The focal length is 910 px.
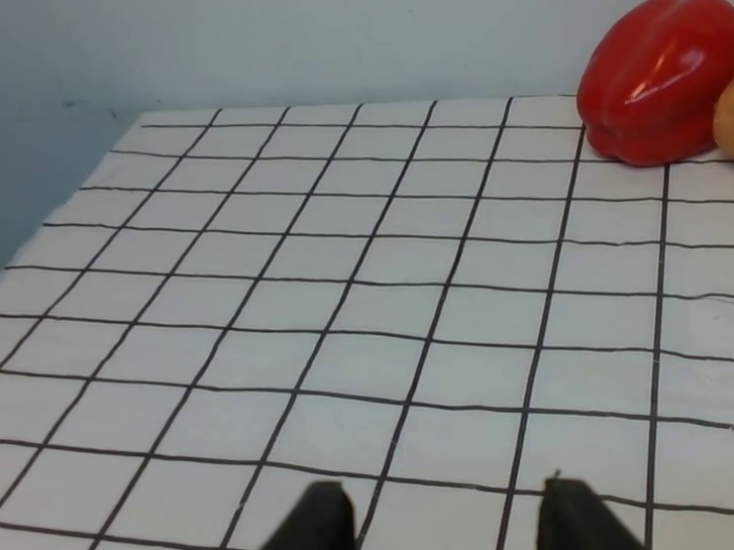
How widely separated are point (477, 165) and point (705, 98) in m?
0.118

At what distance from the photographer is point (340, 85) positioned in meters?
0.557

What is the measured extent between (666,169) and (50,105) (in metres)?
0.387

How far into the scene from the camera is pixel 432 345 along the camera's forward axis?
0.369 meters

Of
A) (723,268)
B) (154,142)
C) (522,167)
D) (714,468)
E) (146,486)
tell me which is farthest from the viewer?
(154,142)

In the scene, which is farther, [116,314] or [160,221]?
[160,221]

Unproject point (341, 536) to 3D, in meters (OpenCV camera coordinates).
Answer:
(-0.003, 0.029, 0.099)

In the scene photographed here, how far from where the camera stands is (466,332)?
0.373 m

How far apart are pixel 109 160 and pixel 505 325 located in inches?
10.99

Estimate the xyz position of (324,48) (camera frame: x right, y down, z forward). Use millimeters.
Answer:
(-24, -132, 545)

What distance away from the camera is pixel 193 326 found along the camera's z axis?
0.404 meters

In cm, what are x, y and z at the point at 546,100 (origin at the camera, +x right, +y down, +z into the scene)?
(10.5, -10.2, 53.0)

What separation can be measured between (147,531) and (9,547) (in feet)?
0.157

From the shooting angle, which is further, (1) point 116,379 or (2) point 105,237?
(2) point 105,237

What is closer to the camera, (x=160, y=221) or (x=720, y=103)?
(x=720, y=103)

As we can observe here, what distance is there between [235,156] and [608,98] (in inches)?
8.28

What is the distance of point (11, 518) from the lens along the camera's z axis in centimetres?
32.8

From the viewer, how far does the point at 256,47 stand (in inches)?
21.78

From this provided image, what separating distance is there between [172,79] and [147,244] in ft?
0.507

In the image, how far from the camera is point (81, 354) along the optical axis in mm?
400

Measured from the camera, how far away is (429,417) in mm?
336

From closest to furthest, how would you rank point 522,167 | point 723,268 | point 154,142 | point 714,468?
1. point 714,468
2. point 723,268
3. point 522,167
4. point 154,142

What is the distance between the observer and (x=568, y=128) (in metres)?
0.499
